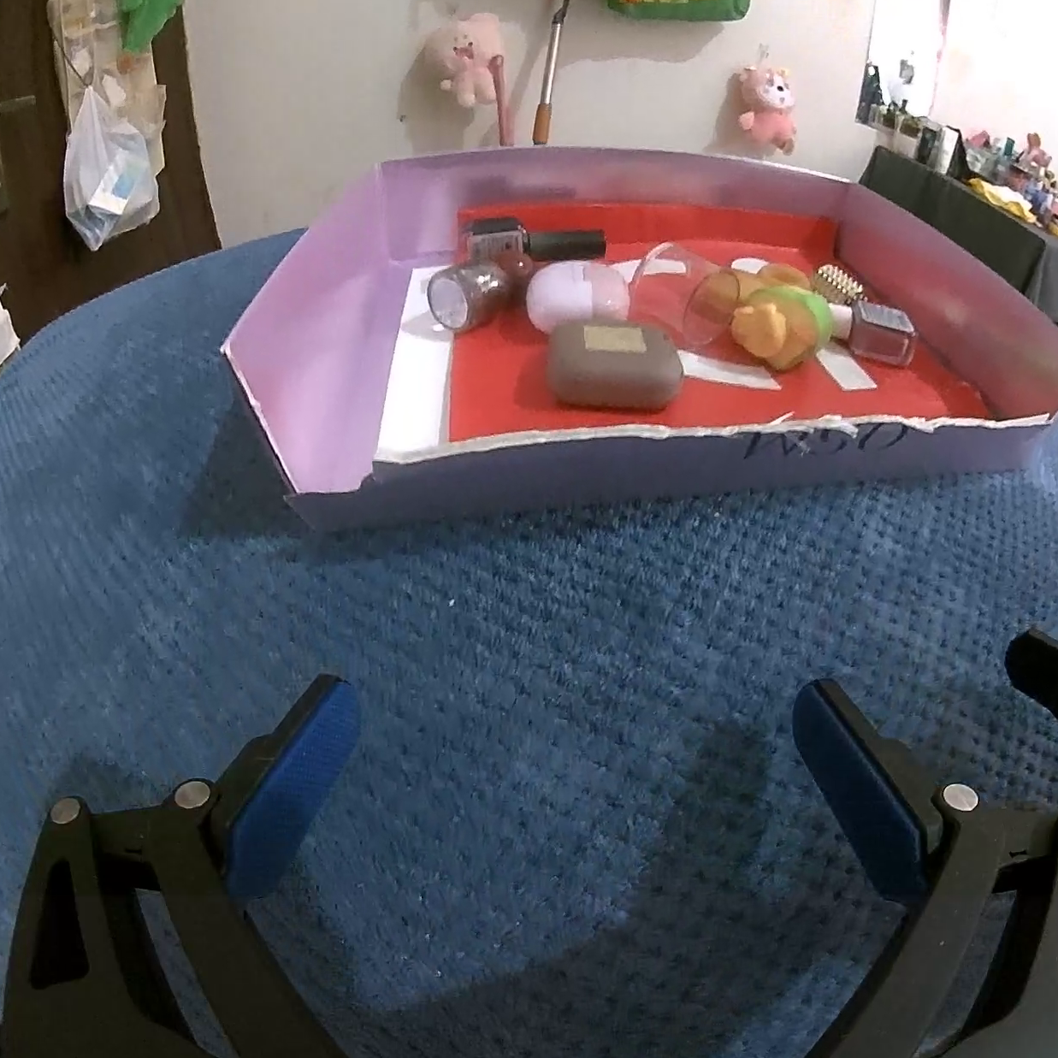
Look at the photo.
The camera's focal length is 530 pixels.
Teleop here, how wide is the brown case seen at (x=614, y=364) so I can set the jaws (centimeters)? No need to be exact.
The breadth of the brown case seen at (x=614, y=364) is about 5 centimeters.
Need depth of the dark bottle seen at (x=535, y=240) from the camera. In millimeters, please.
In this image, the depth of the dark bottle seen at (x=535, y=240) is roughly 247 millimeters.
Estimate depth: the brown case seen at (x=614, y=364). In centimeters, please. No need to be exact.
The brown case seen at (x=614, y=364) has a depth from the camera of 18 centimeters.
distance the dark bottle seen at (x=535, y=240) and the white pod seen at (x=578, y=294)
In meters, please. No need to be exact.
The white pod seen at (x=578, y=294) lies at a distance from the dark bottle seen at (x=535, y=240) of about 0.07 meters.
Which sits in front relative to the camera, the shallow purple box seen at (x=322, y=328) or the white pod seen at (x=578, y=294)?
Weighing the shallow purple box seen at (x=322, y=328) against the white pod seen at (x=578, y=294) for camera distance, the nearer is the shallow purple box.
